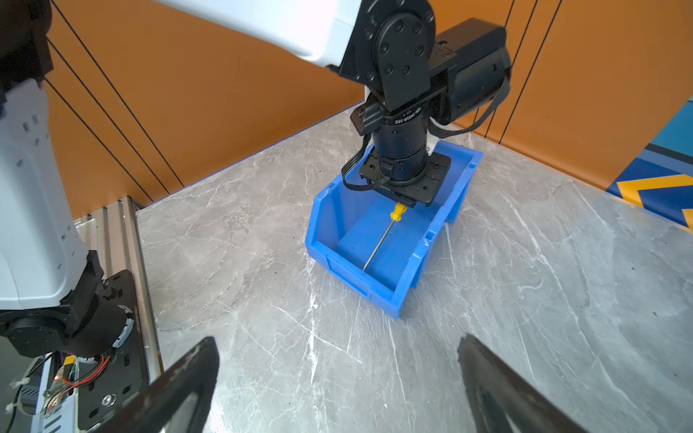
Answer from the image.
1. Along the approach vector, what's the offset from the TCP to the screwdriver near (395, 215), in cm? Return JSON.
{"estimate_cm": 28.8}
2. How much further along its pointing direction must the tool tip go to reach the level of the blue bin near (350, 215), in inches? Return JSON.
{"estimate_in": 11.9}
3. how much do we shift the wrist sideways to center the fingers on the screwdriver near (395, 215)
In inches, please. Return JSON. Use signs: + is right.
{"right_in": 3.8}
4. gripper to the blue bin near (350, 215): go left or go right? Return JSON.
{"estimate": "right"}
